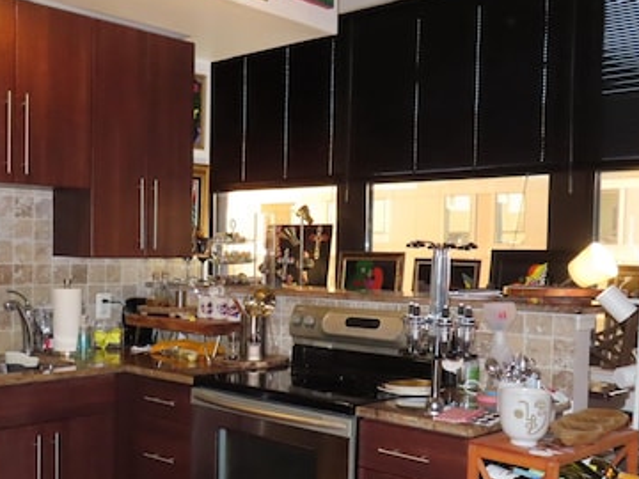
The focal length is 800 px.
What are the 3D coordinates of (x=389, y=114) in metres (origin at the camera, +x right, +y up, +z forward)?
(0.38, 0.70, 4.63)

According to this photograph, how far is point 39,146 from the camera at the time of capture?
3271mm

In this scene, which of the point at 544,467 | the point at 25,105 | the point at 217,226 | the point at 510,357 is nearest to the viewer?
the point at 544,467

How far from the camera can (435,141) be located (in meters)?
4.45

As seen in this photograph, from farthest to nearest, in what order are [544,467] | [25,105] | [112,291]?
[112,291] → [25,105] → [544,467]

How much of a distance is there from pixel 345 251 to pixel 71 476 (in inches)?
86.7

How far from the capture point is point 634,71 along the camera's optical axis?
390 centimetres

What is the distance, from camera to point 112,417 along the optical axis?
3.23 meters

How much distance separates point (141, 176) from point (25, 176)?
0.58m

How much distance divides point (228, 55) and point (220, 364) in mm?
1706

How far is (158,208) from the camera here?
375 cm

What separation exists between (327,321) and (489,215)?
5.45 ft

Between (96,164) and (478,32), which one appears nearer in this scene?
(96,164)

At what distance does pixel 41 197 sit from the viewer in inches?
143

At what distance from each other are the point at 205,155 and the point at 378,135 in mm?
1214

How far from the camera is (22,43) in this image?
3.19 m

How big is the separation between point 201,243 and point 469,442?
2.64 meters

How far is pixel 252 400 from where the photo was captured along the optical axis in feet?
9.00

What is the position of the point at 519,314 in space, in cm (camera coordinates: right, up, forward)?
(65, -25, 273)

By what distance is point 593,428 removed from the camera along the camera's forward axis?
2.31 m

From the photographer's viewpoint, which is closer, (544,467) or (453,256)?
(544,467)

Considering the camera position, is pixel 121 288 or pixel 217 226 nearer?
pixel 121 288

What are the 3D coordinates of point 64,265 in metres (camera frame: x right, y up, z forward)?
(-1.21, -0.12, 3.71)
